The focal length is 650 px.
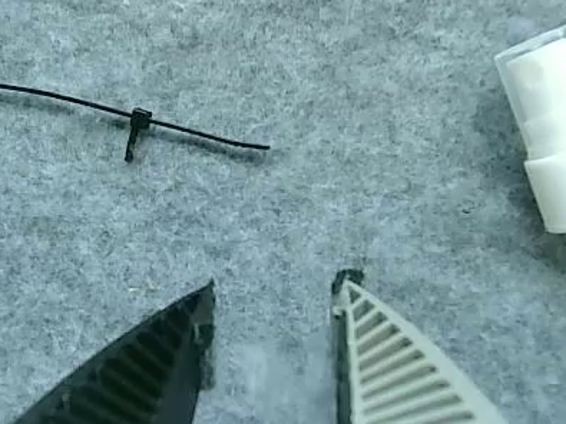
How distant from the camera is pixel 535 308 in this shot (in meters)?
0.15

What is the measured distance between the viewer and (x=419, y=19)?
6.44 inches

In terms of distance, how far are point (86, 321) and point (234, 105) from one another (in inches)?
2.68

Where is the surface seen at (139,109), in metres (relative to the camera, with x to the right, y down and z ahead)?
(-0.037, -0.026, 0.164)

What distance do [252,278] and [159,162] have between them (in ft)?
0.13

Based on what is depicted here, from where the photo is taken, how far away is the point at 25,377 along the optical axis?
0.543 feet

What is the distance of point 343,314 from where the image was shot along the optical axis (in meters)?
0.13

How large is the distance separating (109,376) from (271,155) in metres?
0.08

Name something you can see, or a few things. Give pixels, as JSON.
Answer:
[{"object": "thin black cable tie", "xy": [141, 119]}]

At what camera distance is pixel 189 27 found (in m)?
0.17

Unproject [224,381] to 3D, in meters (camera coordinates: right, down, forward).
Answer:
(-0.015, 0.042, 0.160)

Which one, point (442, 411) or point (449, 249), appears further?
point (449, 249)

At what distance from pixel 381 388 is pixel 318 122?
0.258 feet

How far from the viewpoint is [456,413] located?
96mm

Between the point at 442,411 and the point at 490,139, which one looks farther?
the point at 490,139

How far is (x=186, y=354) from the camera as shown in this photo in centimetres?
11.8

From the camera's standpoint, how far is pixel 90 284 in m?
0.17

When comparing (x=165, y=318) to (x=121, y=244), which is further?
(x=121, y=244)
